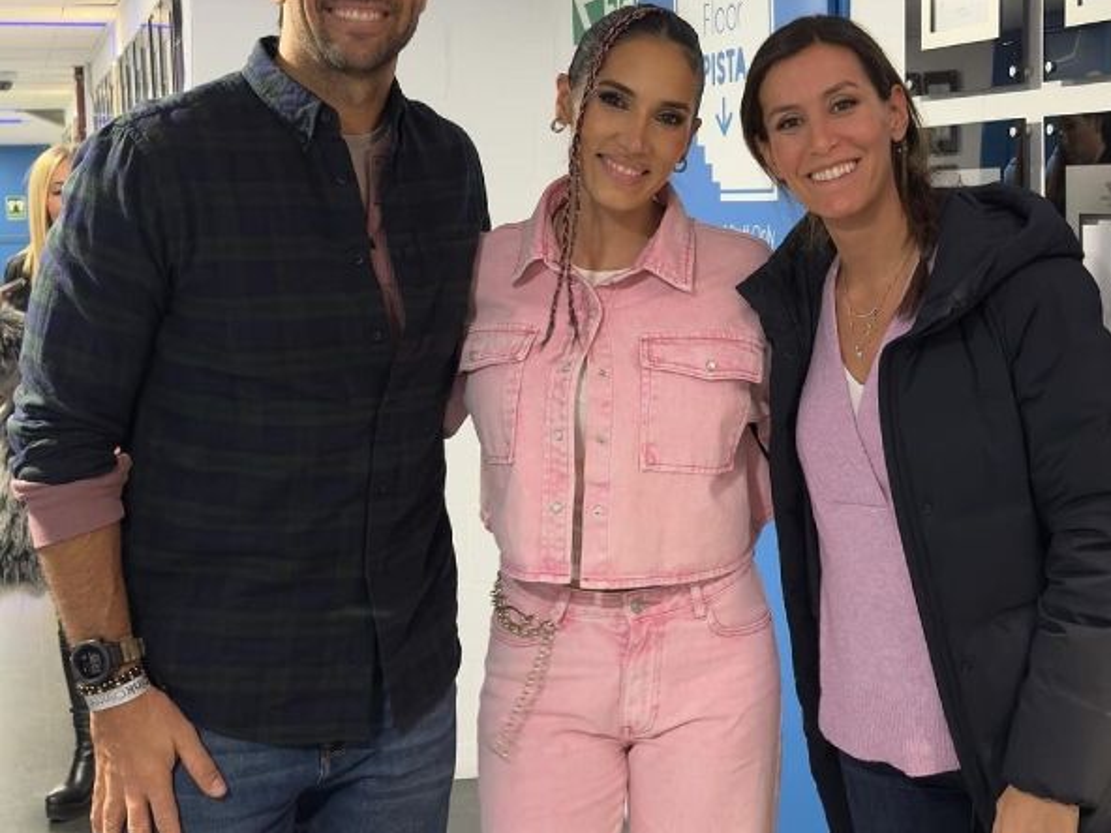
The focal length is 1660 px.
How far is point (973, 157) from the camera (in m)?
2.352
